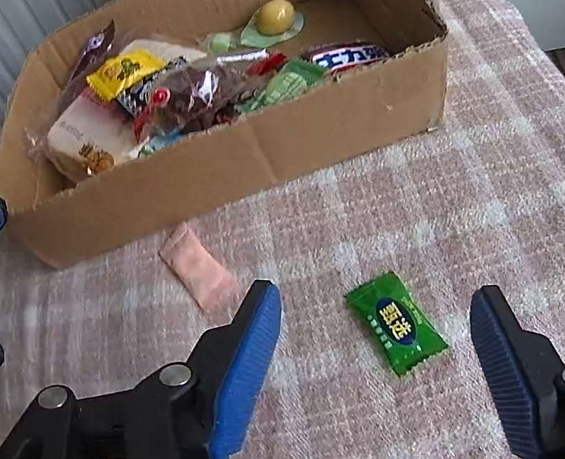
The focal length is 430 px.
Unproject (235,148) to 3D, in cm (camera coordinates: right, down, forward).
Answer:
(-2.2, -3.6, 19.2)

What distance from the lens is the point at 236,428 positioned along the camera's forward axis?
0.266ft

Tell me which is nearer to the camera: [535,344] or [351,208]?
[535,344]

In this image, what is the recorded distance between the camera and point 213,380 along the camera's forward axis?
0.082 m

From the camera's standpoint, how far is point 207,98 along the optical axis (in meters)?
0.201

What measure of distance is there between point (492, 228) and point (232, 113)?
14.1 cm

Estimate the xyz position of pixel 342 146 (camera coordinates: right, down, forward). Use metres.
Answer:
(0.030, -0.042, 0.214)

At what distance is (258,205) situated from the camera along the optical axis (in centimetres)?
22.9

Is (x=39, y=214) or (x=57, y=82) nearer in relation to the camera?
(x=39, y=214)

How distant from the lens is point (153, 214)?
0.220 metres

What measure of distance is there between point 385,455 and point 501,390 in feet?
0.315

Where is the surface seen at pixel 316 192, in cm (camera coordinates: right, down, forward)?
(1.8, -1.9, 22.4)

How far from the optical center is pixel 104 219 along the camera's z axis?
8.20 inches

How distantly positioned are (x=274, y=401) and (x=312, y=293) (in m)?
0.053

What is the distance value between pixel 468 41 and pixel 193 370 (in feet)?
0.869

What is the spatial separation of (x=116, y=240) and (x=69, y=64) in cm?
16.5

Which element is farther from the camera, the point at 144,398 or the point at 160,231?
the point at 160,231

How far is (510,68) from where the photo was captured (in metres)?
0.227

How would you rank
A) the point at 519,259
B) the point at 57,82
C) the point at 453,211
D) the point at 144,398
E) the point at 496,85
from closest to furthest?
1. the point at 144,398
2. the point at 519,259
3. the point at 453,211
4. the point at 496,85
5. the point at 57,82

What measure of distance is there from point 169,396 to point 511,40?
28.2cm

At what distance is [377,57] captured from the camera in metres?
0.222

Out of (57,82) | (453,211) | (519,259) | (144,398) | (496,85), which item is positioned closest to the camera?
(144,398)

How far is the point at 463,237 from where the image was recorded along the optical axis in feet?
0.622
